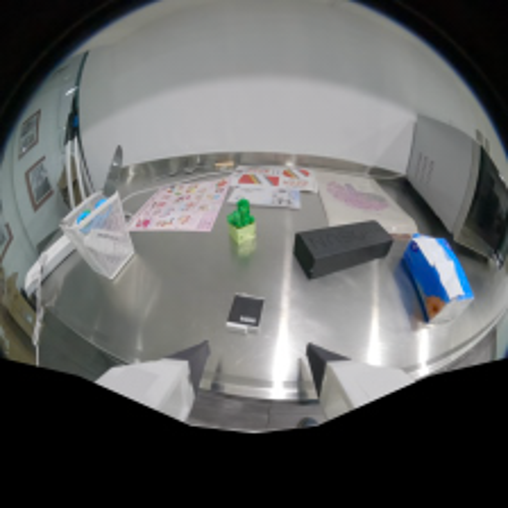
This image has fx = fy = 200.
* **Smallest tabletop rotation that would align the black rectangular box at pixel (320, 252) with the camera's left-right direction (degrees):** 16
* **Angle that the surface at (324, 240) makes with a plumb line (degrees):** 89
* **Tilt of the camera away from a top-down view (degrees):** 46
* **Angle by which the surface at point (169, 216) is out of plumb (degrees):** 90
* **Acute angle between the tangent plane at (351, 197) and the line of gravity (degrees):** 90
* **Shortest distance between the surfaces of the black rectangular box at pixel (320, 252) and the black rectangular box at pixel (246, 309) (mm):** 71
